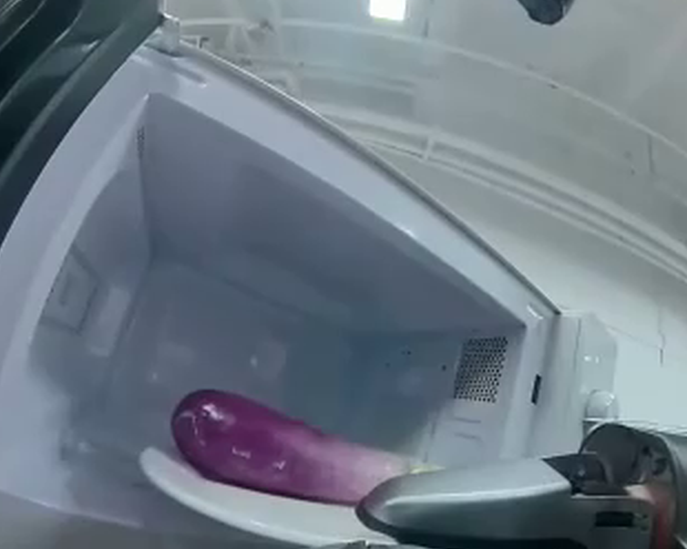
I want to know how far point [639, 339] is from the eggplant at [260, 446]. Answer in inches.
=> 127 in.
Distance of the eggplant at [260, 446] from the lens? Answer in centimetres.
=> 14 cm.
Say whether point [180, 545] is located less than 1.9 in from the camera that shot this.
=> No.
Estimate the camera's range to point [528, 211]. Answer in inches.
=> 95 in.
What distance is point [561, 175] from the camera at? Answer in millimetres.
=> 2189 mm.
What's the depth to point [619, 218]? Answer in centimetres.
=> 203 cm.
